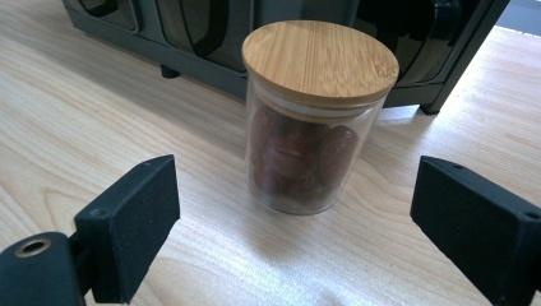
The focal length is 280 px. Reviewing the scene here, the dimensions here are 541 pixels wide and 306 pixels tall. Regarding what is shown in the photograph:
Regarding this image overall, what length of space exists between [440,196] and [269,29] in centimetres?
9.3

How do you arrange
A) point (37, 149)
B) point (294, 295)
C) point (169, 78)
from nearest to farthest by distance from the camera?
point (294, 295) < point (37, 149) < point (169, 78)

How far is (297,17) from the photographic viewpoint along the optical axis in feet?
0.455

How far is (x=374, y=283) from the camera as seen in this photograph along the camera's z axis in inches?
4.78

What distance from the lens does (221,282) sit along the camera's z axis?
118 millimetres

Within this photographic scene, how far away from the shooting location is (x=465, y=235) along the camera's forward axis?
7.4 centimetres

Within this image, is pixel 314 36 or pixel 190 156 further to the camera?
pixel 190 156

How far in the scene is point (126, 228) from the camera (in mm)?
64

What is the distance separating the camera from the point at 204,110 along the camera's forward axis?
0.201 m

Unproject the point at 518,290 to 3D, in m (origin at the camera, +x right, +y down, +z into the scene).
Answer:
(0.057, 0.031, 0.063)

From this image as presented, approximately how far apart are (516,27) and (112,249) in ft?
6.310

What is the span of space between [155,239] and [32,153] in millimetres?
139

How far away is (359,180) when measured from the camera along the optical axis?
6.45 inches

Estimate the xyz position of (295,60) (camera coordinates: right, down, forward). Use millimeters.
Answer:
(10, -35, 104)

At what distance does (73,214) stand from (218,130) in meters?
0.093

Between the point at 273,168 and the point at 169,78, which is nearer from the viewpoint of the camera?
the point at 273,168

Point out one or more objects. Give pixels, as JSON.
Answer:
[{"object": "glass jar", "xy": [313, 121]}]

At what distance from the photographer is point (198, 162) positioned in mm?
166
